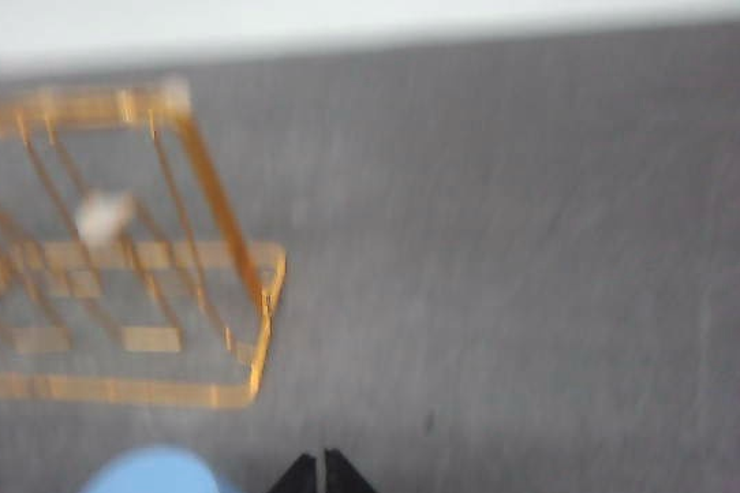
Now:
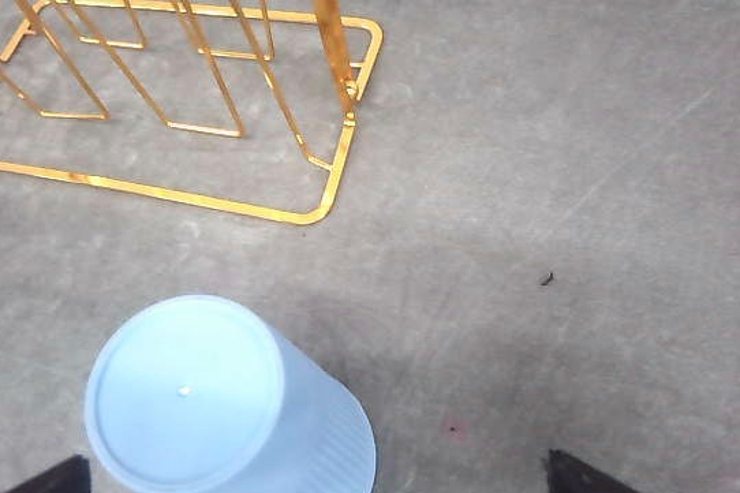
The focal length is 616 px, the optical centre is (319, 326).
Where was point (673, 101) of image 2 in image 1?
[499, 285]
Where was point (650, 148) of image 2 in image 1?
[488, 319]
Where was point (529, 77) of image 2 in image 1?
[395, 279]
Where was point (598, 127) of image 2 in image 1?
[449, 309]
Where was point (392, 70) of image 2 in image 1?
[295, 283]
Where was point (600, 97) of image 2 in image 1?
[447, 288]
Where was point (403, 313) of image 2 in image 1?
hidden
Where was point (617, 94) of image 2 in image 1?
[459, 285]
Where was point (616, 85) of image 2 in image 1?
[457, 278]
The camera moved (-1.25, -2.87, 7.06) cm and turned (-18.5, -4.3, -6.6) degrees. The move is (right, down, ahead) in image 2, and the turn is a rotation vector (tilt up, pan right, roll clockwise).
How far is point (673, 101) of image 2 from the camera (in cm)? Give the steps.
In image 1: (499, 285)
Lens distortion: small
With the camera's turn undone = (499, 285) rotated by (18.5, 4.3, 6.6) degrees = (582, 97)
Shift in x = 582 - 673 = -91 px
Pixels from centre = 582 - 319 = 263 px
Depth = (focal length · move right - pixels from centre · move ahead) / shift = (616 · (-1.25) - 263 · 7.06) / (-91) = (-770 - 1856.78) / (-91) = -2626.78 / (-91) = 28.9 cm
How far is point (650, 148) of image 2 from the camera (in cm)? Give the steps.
In image 1: (488, 319)
Lens distortion: small
With the camera's turn undone = (488, 319) rotated by (18.5, 4.3, 6.6) degrees = (561, 134)
Shift in x = 561 - 650 = -89 px
Pixels from centre = 561 - 319 = 242 px
Depth = (focal length · move right - pixels from centre · move ahead) / shift = (616 · (-1.25) - 242 · 7.06) / (-89) = (-770 - 1708.52) / (-89) = -2478.52 / (-89) = 27.8 cm
